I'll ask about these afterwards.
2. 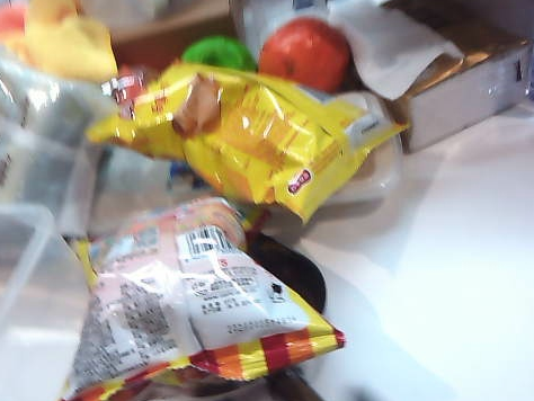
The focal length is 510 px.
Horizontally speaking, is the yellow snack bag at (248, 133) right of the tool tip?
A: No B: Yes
B
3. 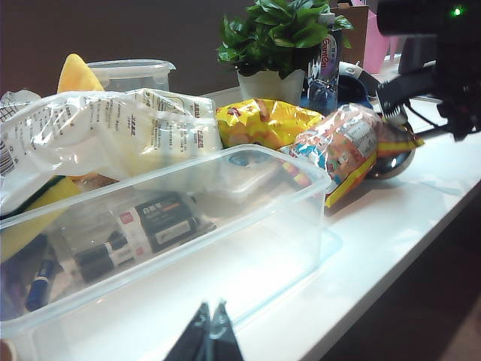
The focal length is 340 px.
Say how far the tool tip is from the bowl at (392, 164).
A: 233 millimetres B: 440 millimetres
B
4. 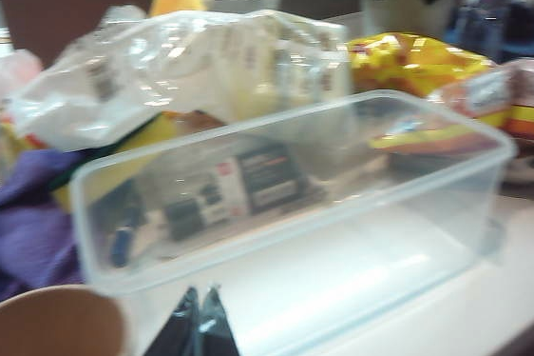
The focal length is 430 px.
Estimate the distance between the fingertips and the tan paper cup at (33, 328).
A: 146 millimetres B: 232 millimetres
A
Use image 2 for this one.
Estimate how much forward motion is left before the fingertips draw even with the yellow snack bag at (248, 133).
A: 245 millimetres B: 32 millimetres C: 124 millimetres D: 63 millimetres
A
